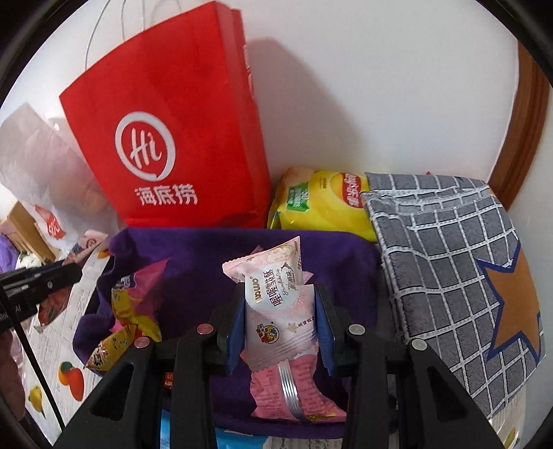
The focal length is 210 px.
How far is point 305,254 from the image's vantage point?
234 mm

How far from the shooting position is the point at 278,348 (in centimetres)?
9.5

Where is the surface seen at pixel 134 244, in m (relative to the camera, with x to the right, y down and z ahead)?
(-0.219, 0.015, 0.265)

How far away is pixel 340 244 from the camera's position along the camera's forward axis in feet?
0.738

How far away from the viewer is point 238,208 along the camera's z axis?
8.85 inches

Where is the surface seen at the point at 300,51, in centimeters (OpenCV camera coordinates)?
(2.3, -21.6, 18.1)

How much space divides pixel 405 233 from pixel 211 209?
0.213 m

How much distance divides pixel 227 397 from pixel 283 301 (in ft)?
0.434

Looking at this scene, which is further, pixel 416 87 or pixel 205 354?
pixel 416 87

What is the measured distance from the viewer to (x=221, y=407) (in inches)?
5.54

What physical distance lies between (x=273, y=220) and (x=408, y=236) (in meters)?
0.153

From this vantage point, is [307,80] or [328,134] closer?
[307,80]

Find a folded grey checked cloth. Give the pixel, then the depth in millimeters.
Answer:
(449, 276), 183 millimeters

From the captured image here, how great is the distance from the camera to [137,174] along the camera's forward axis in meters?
0.197

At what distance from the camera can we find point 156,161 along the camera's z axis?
0.184m

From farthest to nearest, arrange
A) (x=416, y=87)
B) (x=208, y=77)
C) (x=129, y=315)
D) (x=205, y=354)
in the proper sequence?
1. (x=416, y=87)
2. (x=129, y=315)
3. (x=208, y=77)
4. (x=205, y=354)

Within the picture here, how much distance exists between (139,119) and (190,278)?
18.8cm

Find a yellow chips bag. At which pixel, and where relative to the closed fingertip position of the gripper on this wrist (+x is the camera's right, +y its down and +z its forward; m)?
(321, 204), offset (0.048, -0.073, 0.122)

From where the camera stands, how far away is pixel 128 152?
0.174 metres
